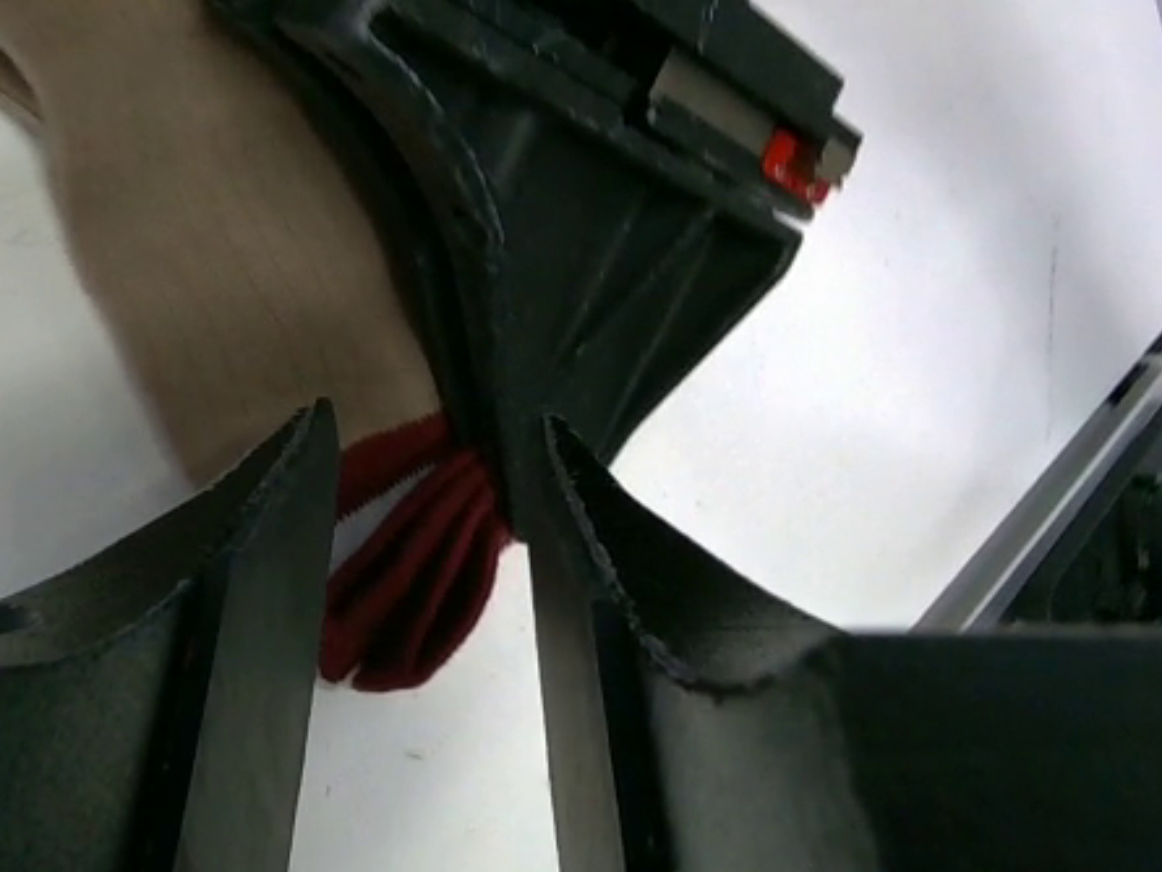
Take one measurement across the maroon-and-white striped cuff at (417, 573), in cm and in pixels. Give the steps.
Physical span: about 5.3 cm
Endpoints: (403, 690), (437, 413)
Span in pixels = sqrt((437 - 403)^2 + (690 - 413)^2) = 279 px
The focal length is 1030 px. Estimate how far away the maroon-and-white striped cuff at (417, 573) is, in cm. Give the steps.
Distance = focal length * physical span / span in pixels = 1030 * 5.3 / 279 = 19.6 cm
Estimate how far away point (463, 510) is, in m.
0.20
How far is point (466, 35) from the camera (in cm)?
13.6
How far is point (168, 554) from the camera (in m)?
0.09
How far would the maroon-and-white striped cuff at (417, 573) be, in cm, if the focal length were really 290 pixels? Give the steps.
Distance = focal length * physical span / span in pixels = 290 * 5.3 / 279 = 5.5 cm
